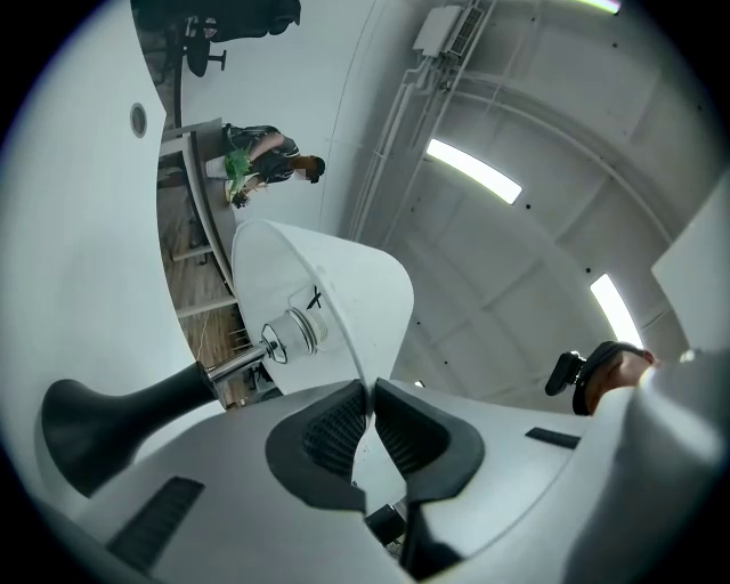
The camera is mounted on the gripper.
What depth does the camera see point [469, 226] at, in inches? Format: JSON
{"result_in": 96.6}
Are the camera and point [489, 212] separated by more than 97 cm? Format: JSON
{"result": true}
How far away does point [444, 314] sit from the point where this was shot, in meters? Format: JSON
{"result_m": 3.301}
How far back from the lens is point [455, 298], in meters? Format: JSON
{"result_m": 3.010}
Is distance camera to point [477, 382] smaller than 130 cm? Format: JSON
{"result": false}
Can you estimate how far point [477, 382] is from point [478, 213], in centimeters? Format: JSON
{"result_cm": 308.5}
